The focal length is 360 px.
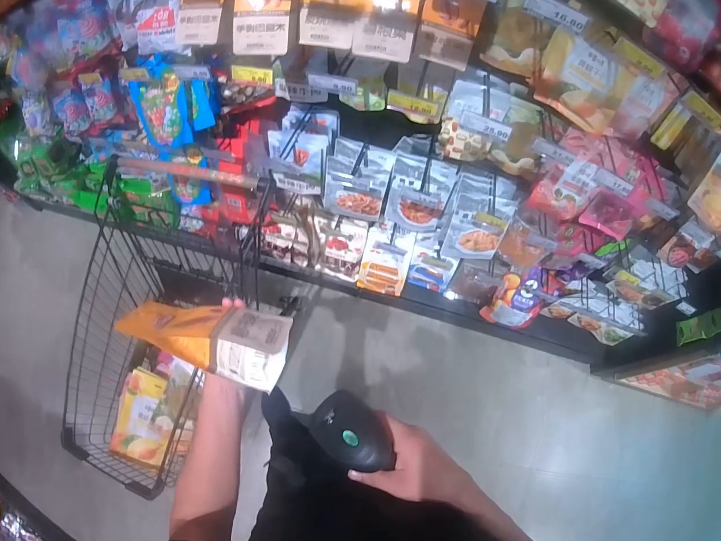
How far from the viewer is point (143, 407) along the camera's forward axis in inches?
29.46

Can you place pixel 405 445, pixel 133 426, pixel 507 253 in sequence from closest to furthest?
pixel 405 445 < pixel 133 426 < pixel 507 253

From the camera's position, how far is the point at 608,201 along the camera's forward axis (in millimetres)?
731

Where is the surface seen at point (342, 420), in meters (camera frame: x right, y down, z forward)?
(-0.017, 0.149, 0.333)

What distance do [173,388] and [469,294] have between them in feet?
3.456

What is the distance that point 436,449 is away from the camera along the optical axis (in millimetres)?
335

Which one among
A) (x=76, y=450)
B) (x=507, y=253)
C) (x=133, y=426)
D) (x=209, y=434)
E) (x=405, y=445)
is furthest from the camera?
(x=507, y=253)

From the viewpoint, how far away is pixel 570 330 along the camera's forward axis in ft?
4.408

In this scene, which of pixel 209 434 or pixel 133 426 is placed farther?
pixel 133 426

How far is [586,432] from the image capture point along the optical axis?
121.9 centimetres

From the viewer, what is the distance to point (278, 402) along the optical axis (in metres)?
1.271

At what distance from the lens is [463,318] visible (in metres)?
1.416

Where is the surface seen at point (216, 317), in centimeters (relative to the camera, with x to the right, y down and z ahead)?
(-19.4, 6.2, 45.2)

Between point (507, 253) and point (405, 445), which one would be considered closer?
point (405, 445)

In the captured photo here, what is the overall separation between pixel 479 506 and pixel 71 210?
6.789 feet

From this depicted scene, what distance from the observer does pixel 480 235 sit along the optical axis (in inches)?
39.36

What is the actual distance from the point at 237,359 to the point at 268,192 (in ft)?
1.227

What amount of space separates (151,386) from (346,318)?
81.7cm

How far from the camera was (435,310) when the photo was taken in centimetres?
141.2

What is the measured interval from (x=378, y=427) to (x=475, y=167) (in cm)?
81.6

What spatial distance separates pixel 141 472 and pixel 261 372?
0.614m

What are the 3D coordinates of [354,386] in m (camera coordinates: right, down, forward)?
(-0.019, 0.441, 1.317)
